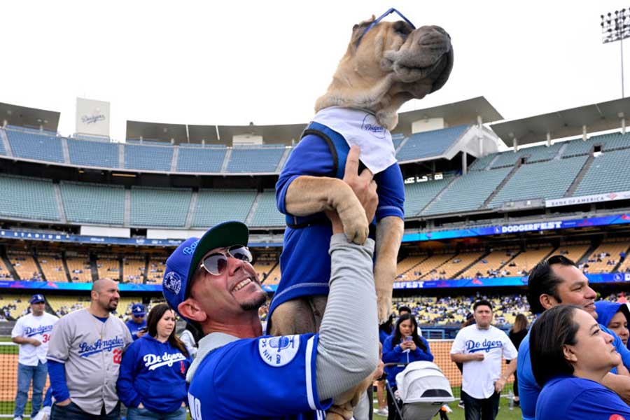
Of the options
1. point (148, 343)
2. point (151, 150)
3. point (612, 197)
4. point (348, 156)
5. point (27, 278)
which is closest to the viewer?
point (348, 156)

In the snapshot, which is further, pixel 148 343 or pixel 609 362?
pixel 148 343

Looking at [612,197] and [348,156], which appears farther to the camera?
[612,197]

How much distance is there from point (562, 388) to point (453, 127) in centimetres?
3871

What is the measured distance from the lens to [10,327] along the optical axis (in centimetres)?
2566

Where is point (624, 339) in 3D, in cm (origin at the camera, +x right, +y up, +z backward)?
(208, -87, -395)

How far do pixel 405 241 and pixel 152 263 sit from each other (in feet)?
54.6

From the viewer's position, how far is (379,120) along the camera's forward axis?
2.18 m

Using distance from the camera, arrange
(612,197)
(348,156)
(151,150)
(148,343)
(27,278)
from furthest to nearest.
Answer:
(151,150) → (27,278) → (612,197) → (148,343) → (348,156)

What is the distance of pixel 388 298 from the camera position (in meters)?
2.04

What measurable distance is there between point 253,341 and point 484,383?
583cm

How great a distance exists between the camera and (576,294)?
3.47 meters

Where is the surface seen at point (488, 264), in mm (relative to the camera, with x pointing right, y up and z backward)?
(9542, -2976, -32281)

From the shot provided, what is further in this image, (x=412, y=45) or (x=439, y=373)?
(x=439, y=373)

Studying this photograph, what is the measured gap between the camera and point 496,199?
33188 mm

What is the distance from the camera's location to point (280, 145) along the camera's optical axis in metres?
43.7

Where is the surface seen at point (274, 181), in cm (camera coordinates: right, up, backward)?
(-300, 208, -4312)

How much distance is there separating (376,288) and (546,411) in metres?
1.03

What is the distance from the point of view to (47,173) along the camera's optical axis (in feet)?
133

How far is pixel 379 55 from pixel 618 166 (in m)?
33.2

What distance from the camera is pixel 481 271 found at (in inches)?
1245

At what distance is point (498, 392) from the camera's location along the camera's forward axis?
6.89m

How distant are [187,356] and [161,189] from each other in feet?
125
